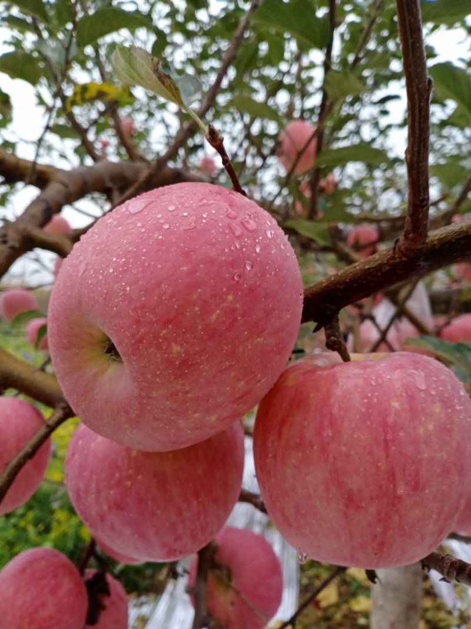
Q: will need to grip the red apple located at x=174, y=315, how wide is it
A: 8.2 centimetres
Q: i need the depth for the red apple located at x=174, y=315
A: 17.0 centimetres
